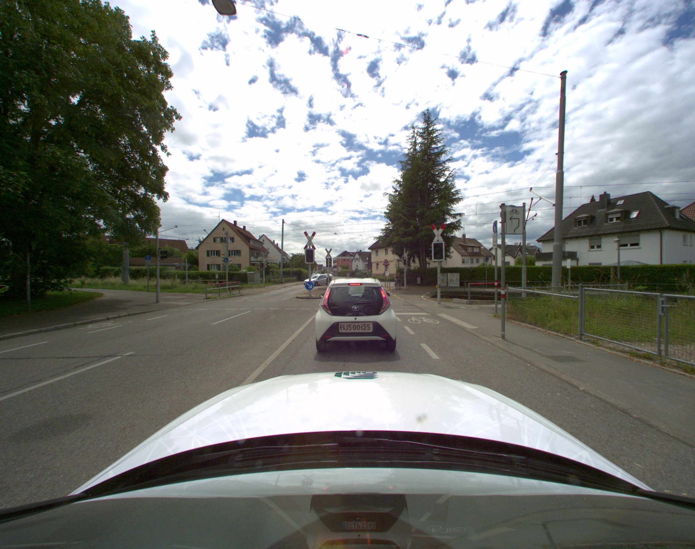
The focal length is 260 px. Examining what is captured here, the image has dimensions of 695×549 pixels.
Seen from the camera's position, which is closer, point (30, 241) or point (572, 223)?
point (30, 241)

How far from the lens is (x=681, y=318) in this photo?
7061mm

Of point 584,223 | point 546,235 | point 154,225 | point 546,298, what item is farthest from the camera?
point 546,235

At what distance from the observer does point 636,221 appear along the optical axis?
2829 centimetres

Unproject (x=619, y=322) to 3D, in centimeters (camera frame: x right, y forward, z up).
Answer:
(632, 615, -117)

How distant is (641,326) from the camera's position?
21.7ft

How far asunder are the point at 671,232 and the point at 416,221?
25.6 metres

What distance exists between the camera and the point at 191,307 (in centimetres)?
1293

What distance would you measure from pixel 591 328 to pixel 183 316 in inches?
503

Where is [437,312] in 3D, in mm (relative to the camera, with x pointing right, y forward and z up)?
(3395, 10334, -1567)

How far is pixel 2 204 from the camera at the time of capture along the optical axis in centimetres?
781

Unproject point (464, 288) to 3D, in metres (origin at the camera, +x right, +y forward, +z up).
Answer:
(10.67, 24.70, -1.41)

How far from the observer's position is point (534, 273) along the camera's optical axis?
23419 millimetres

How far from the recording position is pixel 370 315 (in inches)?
199

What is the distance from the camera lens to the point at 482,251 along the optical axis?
60.4 meters

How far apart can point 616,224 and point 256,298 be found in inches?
1547

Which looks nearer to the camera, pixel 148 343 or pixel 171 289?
pixel 148 343

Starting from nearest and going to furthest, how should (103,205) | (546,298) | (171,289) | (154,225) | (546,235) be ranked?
(546,298) < (103,205) < (154,225) < (171,289) < (546,235)

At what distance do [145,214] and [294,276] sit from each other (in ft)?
133

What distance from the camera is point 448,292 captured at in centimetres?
2276

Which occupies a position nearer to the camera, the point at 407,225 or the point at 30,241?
the point at 30,241

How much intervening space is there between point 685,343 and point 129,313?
16.6 m

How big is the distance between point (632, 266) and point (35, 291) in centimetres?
3842
